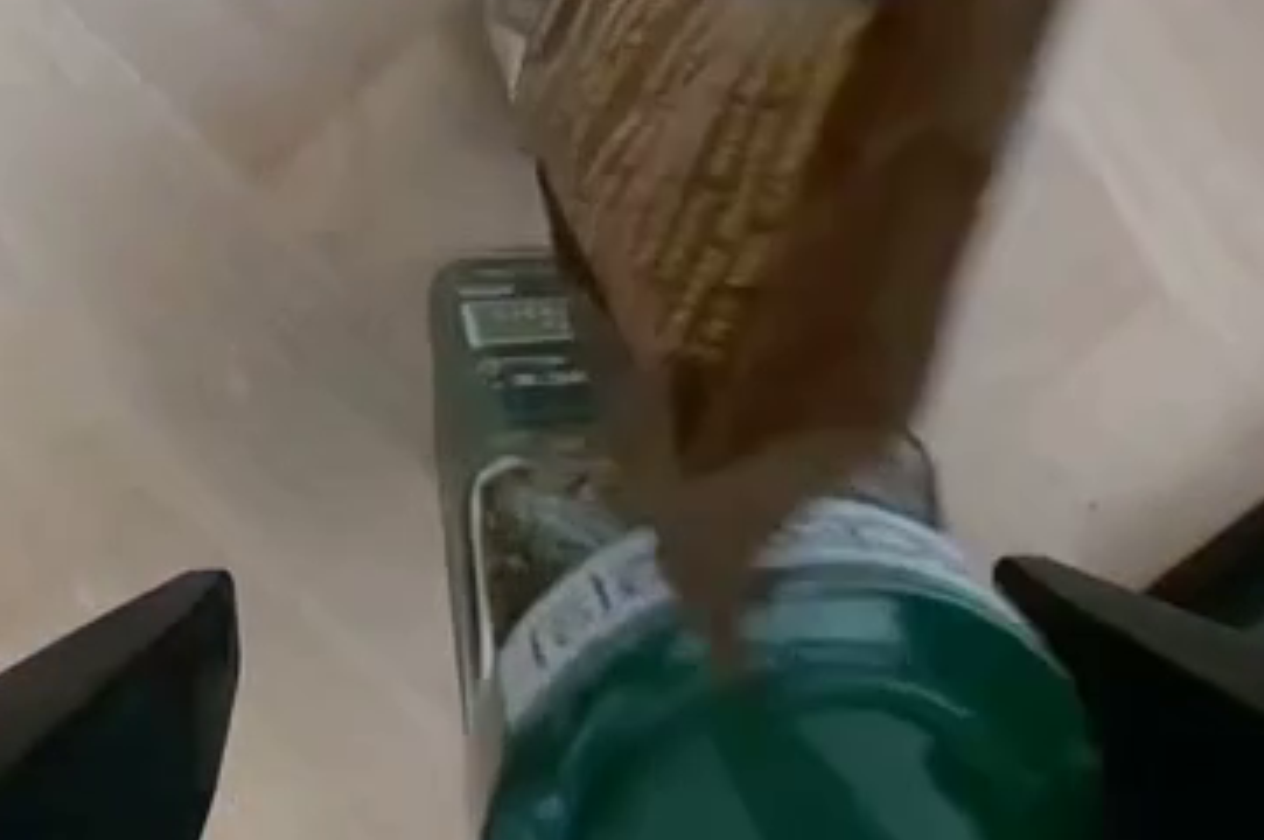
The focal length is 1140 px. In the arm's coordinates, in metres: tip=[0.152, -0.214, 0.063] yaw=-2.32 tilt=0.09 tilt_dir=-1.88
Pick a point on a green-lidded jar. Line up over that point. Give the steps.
Green-lidded jar: pixel (789, 764)
Going straight down, the gripper lands at: (600, 609)
Error right in the image ~ 0.005 m
Error up in the image ~ 0.008 m (measured parallel to the ground, though from here the point appears below the landing spot)
Image right, in the arm's axes = (cos(yaw), sin(yaw)) = (cos(-2.32), sin(-2.32)) = (-0.681, -0.732)
Image up, in the arm's axes = (-sin(yaw), cos(yaw)) = (0.732, -0.681)
Move = error right * image right + error up * image up = 0.005 * (-0.681, -0.732) + 0.008 * (0.732, -0.681) = (0.002, -0.009) m
New position = tip + move = (0.152, -0.214) + (0.002, -0.009) = (0.154, -0.223) m
Length of the move = sqrt(0.002**2 + (-0.009)**2) = 0.009 m
Lined up before moving (within 0.02 m)? 0.009 < 0.02, so yes
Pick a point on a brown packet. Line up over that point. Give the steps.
Brown packet: pixel (803, 43)
Going straight down, the gripper lands at: (600, 609)
Error right in the image ~ 0.004 m
Error up in the image ~ 0.052 m
Image right, in the arm's axes = (cos(yaw), sin(yaw)) = (cos(-2.32), sin(-2.32)) = (-0.681, -0.732)
Image up, in the arm's axes = (-sin(yaw), cos(yaw)) = (0.732, -0.681)
Move = error right * image right + error up * image up = 0.004 * (-0.681, -0.732) + 0.052 * (0.732, -0.681) = (0.035, -0.038) m
New position = tip + move = (0.152, -0.214) + (0.035, -0.038) = (0.187, -0.252) m
Length of the move = sqrt(0.035**2 + (-0.038)**2) = 0.052 m
Lined up before moving (within 0.02 m)? 0.052 >= 0.02, so no
